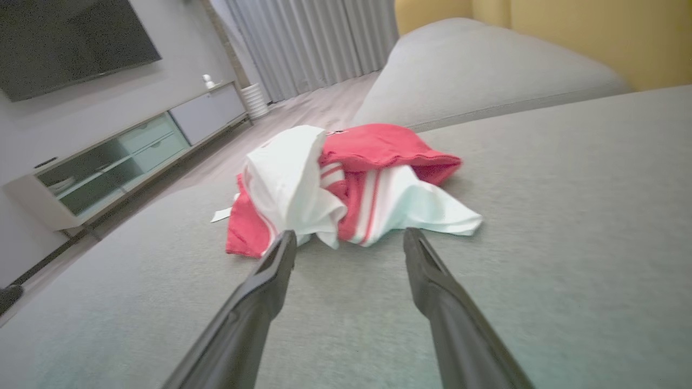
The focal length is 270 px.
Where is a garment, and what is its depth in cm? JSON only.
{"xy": [344, 184], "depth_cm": 21.8}
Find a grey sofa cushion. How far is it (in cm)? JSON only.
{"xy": [469, 72], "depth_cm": 59.7}
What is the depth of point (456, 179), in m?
0.245
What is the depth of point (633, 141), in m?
0.215
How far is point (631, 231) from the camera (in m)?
0.153
